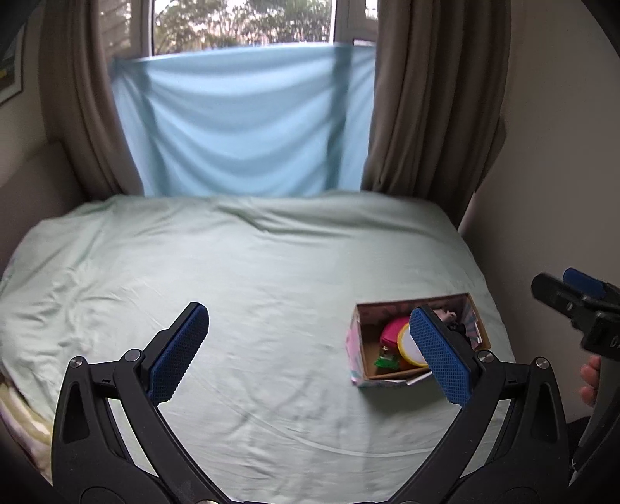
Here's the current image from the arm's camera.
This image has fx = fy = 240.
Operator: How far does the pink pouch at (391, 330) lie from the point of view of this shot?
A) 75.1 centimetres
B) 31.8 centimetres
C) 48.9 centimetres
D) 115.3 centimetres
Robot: C) 48.9 centimetres
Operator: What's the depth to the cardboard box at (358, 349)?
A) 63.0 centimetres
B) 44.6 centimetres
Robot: B) 44.6 centimetres
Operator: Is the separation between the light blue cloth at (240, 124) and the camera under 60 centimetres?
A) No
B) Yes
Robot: A) No
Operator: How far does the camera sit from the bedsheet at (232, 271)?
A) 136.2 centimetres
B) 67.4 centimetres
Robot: B) 67.4 centimetres
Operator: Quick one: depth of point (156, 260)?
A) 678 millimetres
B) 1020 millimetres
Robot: A) 678 millimetres
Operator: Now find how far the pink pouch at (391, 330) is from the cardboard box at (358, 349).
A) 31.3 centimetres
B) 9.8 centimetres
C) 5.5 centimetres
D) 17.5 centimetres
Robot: B) 9.8 centimetres
